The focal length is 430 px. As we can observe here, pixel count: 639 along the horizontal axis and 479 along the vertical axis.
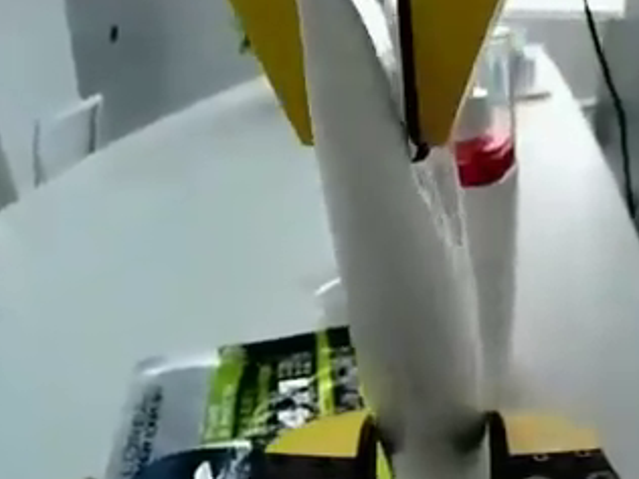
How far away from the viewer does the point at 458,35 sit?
5.0 centimetres

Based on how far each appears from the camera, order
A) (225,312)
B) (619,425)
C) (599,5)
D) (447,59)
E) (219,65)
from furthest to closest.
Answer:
(219,65) > (599,5) > (225,312) > (619,425) > (447,59)

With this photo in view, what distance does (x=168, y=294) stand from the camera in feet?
1.120

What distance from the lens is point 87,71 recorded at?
9.095 feet

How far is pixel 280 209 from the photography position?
442 millimetres

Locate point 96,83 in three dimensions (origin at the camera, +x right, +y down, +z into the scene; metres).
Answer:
(-1.769, -1.131, 2.804)

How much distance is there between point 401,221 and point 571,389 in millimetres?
173

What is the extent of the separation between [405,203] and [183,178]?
0.594 m

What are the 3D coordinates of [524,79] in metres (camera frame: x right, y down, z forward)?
(0.405, -0.329, 0.754)

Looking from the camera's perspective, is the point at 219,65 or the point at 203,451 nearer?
the point at 203,451

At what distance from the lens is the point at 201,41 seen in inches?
97.39

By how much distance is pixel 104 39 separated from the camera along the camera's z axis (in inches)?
102.78

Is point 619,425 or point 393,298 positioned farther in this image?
point 619,425

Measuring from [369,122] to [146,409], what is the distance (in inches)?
9.27

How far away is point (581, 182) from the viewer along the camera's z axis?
361mm

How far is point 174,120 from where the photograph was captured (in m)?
1.168

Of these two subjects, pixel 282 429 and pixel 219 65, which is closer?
pixel 282 429

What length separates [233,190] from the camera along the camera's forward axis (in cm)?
52.1

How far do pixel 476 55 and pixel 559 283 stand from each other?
244mm

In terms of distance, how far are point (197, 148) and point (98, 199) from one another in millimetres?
216

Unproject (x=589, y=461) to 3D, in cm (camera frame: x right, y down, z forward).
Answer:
(5.1, 4.6, 6.5)

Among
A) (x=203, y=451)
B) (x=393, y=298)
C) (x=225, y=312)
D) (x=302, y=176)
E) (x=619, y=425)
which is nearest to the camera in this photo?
(x=393, y=298)

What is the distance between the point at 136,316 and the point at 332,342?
0.174 m
